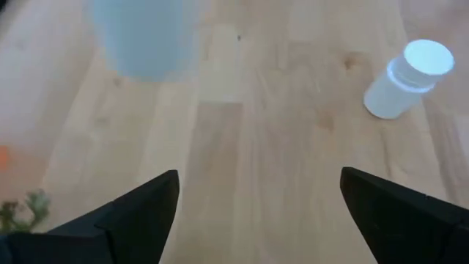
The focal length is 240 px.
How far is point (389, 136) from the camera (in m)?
0.232
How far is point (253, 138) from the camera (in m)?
0.238
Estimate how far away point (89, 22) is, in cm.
31.4
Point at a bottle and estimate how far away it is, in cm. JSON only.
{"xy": [414, 72], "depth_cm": 18.3}
